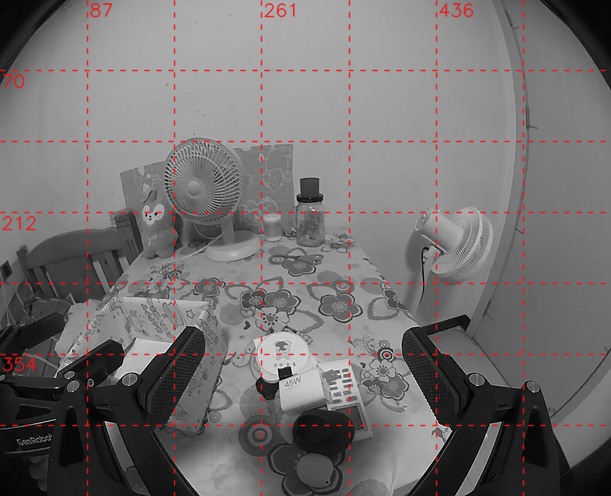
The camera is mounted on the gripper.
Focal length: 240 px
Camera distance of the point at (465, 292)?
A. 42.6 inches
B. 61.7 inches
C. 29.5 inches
A. 42.6 inches
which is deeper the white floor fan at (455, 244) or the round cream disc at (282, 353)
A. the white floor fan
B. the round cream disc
A. the white floor fan
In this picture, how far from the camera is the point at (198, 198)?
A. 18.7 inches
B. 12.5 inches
A. 18.7 inches
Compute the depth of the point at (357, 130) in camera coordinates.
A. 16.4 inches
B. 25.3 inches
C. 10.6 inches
B. 25.3 inches
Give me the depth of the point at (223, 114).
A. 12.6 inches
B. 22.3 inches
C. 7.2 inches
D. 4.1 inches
B. 22.3 inches
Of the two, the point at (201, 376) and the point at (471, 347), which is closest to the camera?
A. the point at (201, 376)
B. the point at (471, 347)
A. the point at (201, 376)
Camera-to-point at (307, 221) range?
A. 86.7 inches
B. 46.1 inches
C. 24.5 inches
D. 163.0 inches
C. 24.5 inches
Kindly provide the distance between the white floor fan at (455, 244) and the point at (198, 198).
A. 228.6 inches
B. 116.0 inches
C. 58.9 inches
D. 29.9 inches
D. 29.9 inches
